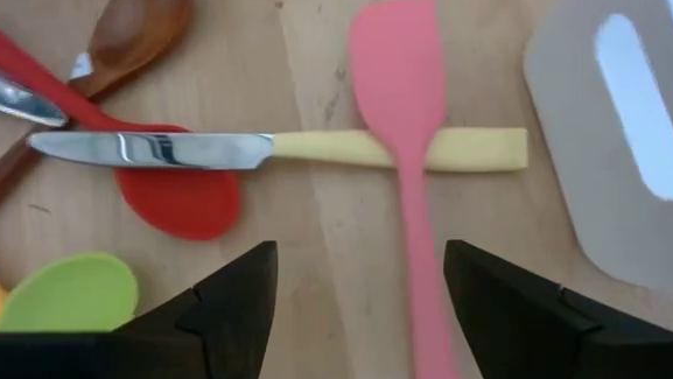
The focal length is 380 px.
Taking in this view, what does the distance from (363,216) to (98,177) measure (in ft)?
0.434

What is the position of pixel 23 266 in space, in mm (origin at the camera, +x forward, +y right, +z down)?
(173, -150, 37)

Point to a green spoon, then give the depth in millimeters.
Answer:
(71,293), 155 millimeters

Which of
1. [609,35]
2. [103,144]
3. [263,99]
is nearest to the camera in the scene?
[609,35]

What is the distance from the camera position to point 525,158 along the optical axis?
0.177 metres

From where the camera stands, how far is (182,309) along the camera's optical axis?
6.4 centimetres

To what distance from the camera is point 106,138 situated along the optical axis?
164 mm

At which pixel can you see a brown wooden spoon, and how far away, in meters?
(125, 37), 0.182 meters

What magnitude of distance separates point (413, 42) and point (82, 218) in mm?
178

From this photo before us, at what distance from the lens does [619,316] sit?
0.211 feet

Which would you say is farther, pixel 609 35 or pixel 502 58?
pixel 502 58

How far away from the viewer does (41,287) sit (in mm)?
155

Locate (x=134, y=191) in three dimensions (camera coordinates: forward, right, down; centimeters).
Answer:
(16.5, -9.1, 0.1)

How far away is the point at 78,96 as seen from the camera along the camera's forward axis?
177mm

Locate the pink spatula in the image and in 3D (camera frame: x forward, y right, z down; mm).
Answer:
[404, 119], at (165, 29, -30)

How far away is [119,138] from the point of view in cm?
16.4

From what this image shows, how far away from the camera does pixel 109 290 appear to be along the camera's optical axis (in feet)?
0.509

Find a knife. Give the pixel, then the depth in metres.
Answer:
[242,149], 0.166 metres

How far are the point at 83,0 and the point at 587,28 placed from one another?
0.784 ft

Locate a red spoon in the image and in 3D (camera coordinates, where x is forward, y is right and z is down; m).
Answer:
(176, 201), at (0.165, -0.071, 0.005)

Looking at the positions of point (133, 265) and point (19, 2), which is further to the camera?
point (19, 2)

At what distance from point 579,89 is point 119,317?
8.00 inches
